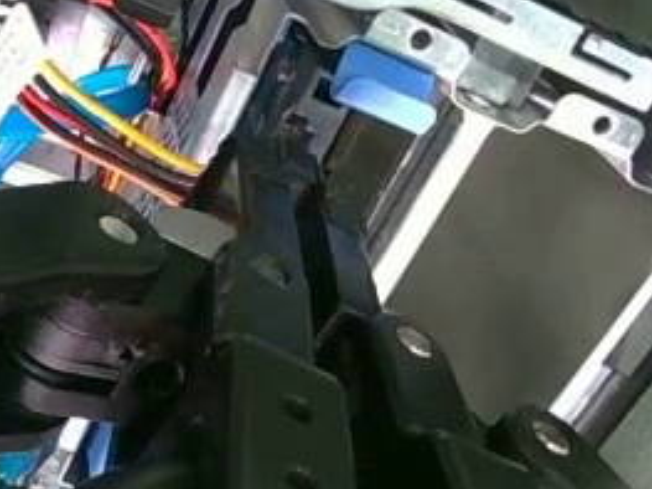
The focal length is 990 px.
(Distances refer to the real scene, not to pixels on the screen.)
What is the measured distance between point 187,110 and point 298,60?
3.9 cm

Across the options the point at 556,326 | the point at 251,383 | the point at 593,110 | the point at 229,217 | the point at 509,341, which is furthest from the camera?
the point at 509,341

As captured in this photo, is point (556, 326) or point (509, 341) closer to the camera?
point (556, 326)

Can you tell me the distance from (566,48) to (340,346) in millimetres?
60

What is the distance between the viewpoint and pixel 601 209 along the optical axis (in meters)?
0.218

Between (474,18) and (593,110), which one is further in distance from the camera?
(593,110)

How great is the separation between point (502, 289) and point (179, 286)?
152 mm

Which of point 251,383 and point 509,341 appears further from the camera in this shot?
point 509,341

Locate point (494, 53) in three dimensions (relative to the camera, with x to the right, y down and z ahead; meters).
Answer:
(0.027, -0.031, 0.166)

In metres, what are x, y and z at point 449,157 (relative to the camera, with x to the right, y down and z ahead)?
(0.021, -0.015, 0.173)

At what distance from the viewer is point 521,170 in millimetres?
266

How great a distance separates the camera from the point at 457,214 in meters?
0.293

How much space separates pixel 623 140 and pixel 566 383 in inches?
1.83

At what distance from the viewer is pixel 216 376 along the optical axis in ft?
0.306

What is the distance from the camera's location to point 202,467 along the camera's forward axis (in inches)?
3.32

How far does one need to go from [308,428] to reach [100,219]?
3.5 centimetres

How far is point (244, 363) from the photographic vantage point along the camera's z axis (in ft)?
0.307

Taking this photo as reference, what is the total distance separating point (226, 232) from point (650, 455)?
0.102 metres

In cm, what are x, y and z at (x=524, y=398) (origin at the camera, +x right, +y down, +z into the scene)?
(4.0, 3.2, 20.8)

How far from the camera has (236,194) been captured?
0.453 ft

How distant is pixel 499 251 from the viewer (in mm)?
262

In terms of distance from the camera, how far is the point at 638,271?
183mm

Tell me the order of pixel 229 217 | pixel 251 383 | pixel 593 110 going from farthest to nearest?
1. pixel 593 110
2. pixel 229 217
3. pixel 251 383
